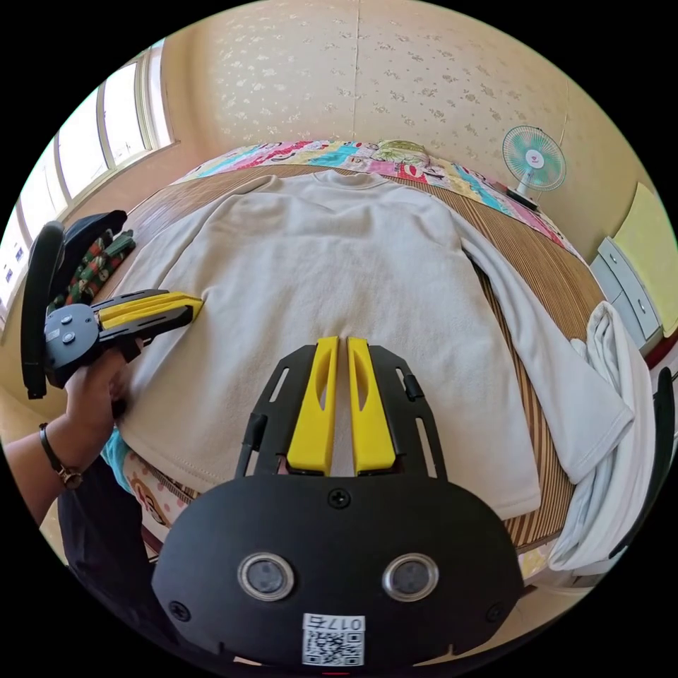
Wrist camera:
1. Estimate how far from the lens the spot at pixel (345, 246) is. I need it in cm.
24.0cm.
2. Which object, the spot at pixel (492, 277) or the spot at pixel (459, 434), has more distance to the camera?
The spot at pixel (492, 277).
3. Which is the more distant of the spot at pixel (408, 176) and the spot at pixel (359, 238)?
The spot at pixel (408, 176).
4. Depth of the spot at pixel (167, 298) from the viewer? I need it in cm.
15.3cm.
